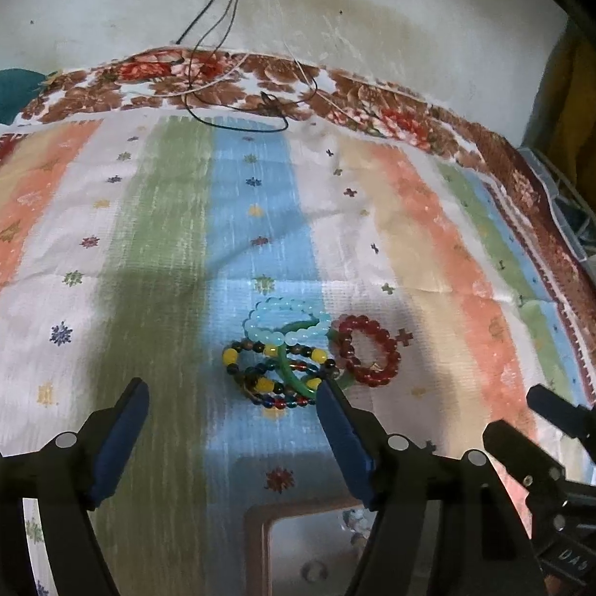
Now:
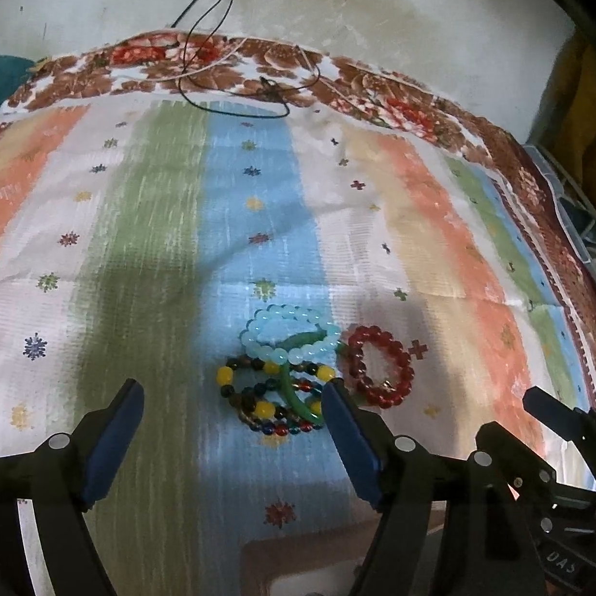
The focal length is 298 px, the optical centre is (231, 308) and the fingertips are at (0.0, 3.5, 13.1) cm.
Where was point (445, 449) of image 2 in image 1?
[431, 427]
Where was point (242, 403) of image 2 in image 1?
[245, 379]
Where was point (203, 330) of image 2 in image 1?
[212, 318]
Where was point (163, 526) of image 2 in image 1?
[174, 489]
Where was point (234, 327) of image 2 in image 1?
[238, 317]
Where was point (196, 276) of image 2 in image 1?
[205, 274]
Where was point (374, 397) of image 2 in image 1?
[362, 375]
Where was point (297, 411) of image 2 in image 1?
[293, 387]
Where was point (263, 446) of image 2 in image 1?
[264, 418]
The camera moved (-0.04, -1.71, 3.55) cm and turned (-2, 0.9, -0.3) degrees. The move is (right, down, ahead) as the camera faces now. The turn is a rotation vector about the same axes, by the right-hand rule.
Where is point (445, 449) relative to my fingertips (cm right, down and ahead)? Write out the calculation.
Match in image 1: (431, 427)
Lens distortion: too large to triangulate
Depth by eye ≈ 18.6 cm
Right of the camera ≈ 18.4 cm
Down from the camera ≈ 12.2 cm
From the fingertips = (right, down, depth) - fingertips = (18.4, 12.2, 18.6) - (0.0, 3.5, 13.1) = (18.4, 8.7, 5.5) cm
Between the fingers? no
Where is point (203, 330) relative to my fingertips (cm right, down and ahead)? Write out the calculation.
Match in image 1: (212, 318)
Lens distortion: small
Corrected for the turn = (212, 318) rotated by (2, -0.9, 0.3) degrees = (207, 307)
Disparity in y = 307 - 330 = -23 px
Pixels from centre = 307 - 308 = -1 px
Depth = (focal length * move down - pixels from centre * move ahead) / disparity = (298 * (-1.71) - (-1) * 3.55) / (-23) = (-509.58 - (-3.55)) / (-23) = -506.03 / (-23) = 22.0 cm
Right of the camera = (x - centre x) * depth / focal length = (203 - 231) * 22.0 / 298 = -2.1 cm
Down from the camera = (y - centre y) * depth / focal length = (330 - 308) * 22.0 / 298 = 1.6 cm
From the fingertips = (right, down, depth) - fingertips = (-2.1, 1.6, 22.0) - (0.0, 3.5, 13.1) = (-2.1, -1.9, 8.9) cm
Between the fingers? no
